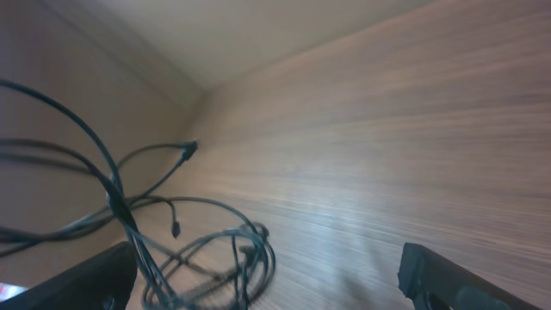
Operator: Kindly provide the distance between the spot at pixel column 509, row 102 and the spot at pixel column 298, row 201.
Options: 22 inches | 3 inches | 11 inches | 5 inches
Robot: 11 inches
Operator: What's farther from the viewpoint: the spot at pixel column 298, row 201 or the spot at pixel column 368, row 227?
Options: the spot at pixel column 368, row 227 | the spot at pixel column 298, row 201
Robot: the spot at pixel column 298, row 201
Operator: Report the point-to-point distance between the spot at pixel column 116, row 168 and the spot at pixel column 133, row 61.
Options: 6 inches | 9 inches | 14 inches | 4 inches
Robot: 14 inches
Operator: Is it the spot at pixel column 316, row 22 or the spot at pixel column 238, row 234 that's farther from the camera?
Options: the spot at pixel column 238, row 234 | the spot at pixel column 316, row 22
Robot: the spot at pixel column 316, row 22
